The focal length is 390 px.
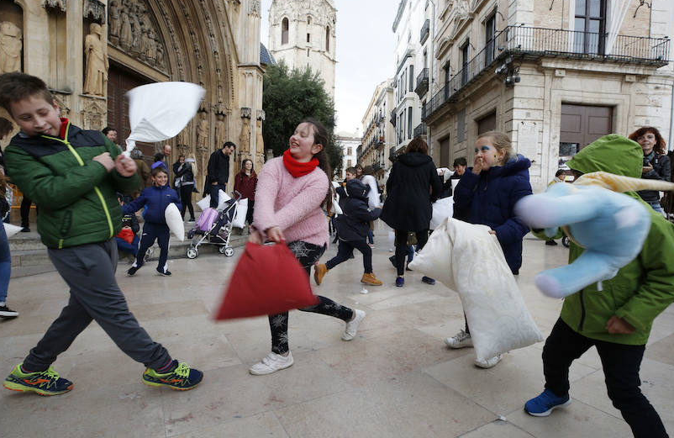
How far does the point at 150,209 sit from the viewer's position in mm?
5450

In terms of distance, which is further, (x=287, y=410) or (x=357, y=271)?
(x=357, y=271)

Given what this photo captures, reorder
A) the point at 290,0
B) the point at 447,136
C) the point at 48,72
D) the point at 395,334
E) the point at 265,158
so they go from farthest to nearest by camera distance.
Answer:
the point at 290,0 > the point at 265,158 > the point at 447,136 > the point at 48,72 > the point at 395,334

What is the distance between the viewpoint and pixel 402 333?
3431 millimetres

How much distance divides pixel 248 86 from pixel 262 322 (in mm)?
14272

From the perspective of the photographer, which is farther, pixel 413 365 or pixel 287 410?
pixel 413 365

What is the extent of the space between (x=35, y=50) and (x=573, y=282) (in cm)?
992

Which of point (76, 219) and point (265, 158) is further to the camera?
point (265, 158)

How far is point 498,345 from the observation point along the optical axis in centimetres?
235

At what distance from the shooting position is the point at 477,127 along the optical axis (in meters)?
18.2

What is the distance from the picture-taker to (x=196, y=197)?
14590 millimetres

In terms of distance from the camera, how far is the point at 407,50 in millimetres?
32985

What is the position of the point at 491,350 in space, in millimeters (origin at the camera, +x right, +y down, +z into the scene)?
(928, 786, 2345)

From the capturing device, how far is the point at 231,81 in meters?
15.5

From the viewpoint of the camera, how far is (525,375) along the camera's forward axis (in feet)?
8.62

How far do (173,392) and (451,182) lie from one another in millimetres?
6013

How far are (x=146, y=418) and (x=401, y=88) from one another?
3796 cm

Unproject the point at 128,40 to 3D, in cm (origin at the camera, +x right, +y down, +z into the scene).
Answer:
(-639, -547, 1215)

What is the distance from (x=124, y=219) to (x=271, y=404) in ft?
15.9

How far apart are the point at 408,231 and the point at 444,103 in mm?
17323

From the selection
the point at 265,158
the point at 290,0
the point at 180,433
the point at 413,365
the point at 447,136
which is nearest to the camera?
the point at 180,433

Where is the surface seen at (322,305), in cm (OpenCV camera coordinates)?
(-11, 64, 293)

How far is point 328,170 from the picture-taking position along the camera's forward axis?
2.85 meters
